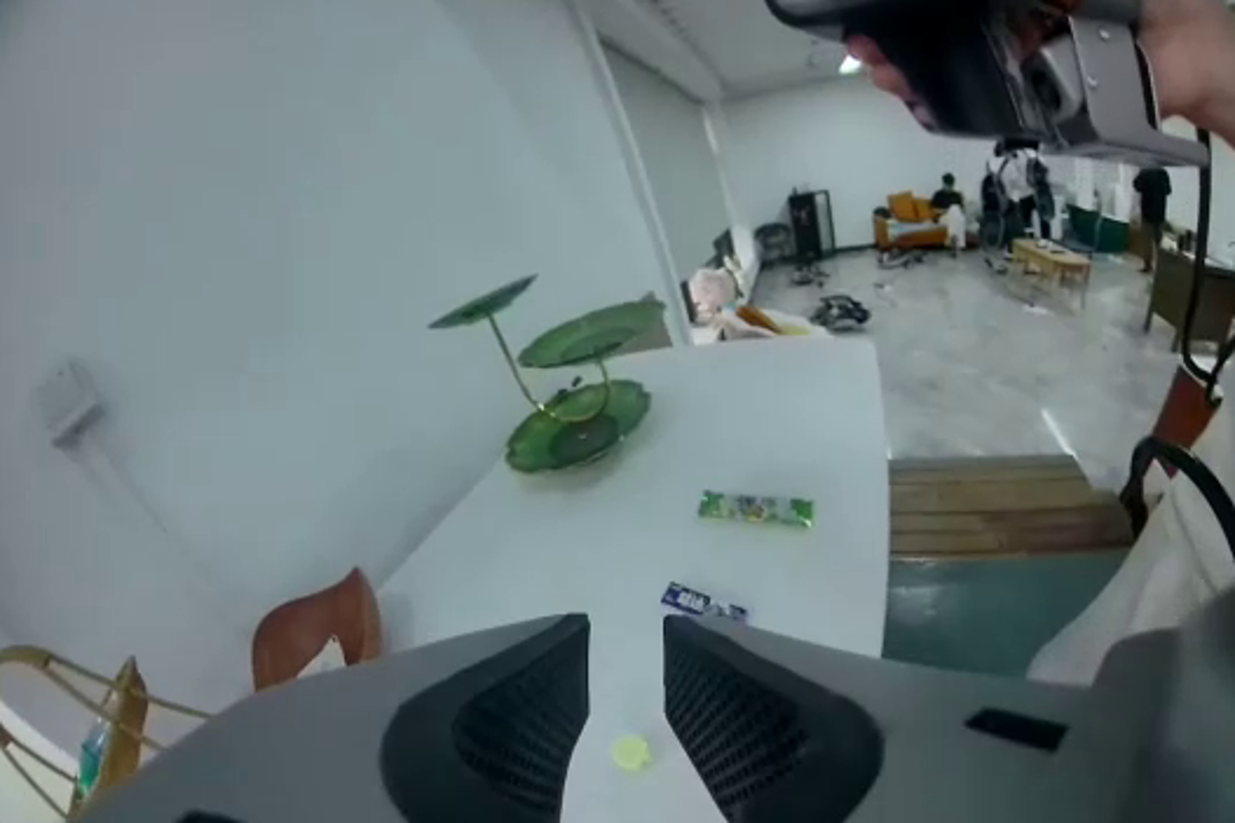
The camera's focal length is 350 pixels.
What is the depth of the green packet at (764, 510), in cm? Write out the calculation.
Actual size ≈ 11.9 cm
Edges: (699, 505), (813, 514)
Size in the image = √((813 - 699)² + (514 - 505)²) = 114 px
Distance = focal length × actual size / size in the image = 350 × 11.9 / 114 = 36.5 cm
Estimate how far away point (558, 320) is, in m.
1.009
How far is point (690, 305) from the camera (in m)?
2.749
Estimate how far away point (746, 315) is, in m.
2.490
